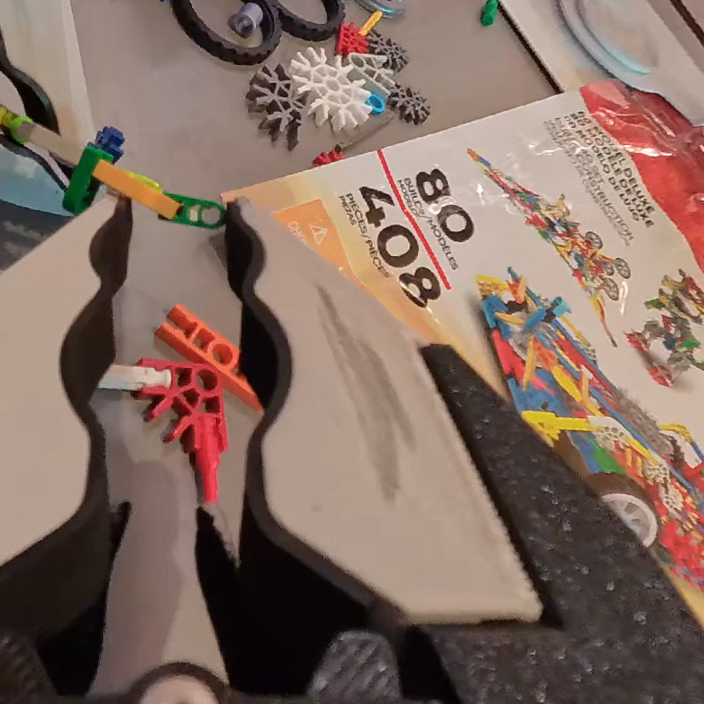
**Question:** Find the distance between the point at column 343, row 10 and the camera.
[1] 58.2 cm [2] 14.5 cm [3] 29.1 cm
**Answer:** [3]

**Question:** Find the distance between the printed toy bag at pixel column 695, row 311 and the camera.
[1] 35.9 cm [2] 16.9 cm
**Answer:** [1]

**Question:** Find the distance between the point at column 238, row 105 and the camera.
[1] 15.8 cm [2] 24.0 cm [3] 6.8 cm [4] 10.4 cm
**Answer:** [2]

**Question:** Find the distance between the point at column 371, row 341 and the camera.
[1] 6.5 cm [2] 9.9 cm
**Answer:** [2]

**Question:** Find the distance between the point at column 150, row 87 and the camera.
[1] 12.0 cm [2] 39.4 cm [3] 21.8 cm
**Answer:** [3]

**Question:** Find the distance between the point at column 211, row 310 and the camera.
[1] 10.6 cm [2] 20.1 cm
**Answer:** [2]

